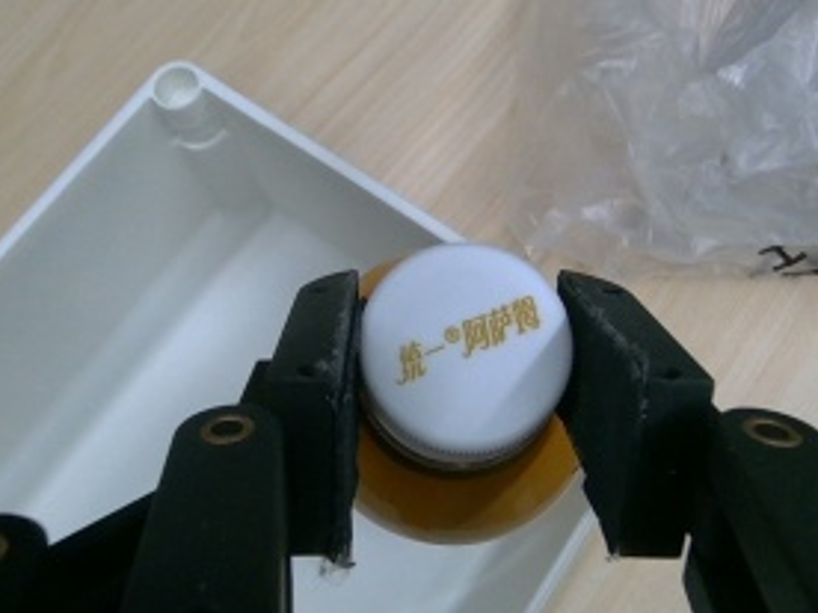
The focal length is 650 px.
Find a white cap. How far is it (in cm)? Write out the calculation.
Location: (466, 342)
Edges: (466, 244), (466, 466)
Size in pixels = 466 - 244 = 222 px
Real size ≈ 3.2 cm
Depth = focal length × real size / size in pixels = 650 × 3.2 / 222 = 9.4 cm
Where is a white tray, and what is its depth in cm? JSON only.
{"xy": [105, 330], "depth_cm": 27.1}
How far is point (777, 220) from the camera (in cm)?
23.1
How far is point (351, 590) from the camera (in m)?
0.25
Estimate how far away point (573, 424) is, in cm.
9.4
